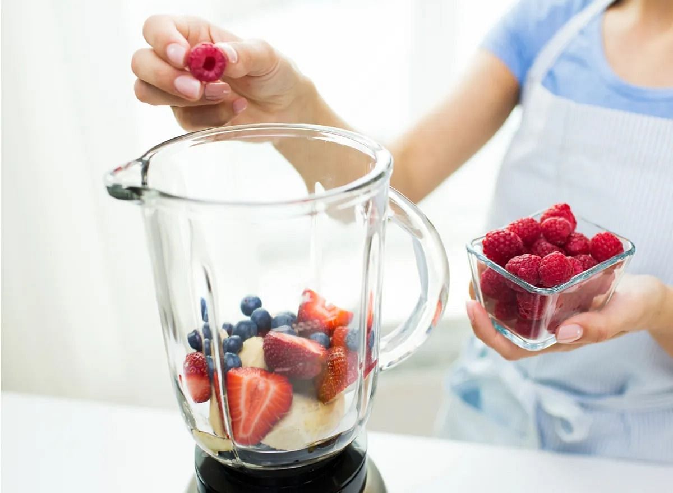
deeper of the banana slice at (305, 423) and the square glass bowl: square glass bowl
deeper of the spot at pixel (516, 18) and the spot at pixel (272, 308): spot at pixel (516, 18)
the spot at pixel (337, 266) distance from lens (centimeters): 53.4
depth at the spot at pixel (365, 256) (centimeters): 52.7
